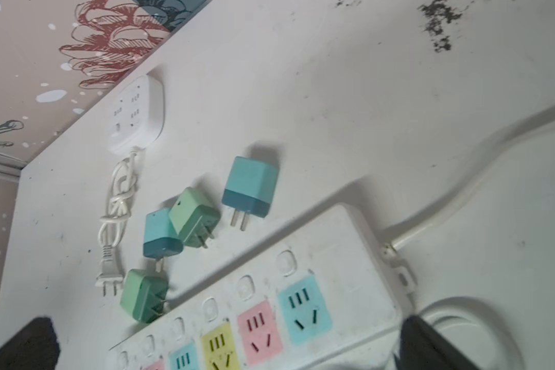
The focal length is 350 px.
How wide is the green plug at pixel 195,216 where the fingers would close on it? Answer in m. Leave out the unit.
0.050
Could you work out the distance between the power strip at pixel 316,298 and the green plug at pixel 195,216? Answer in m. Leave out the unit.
0.145
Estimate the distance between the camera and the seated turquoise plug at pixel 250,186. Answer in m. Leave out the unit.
0.312
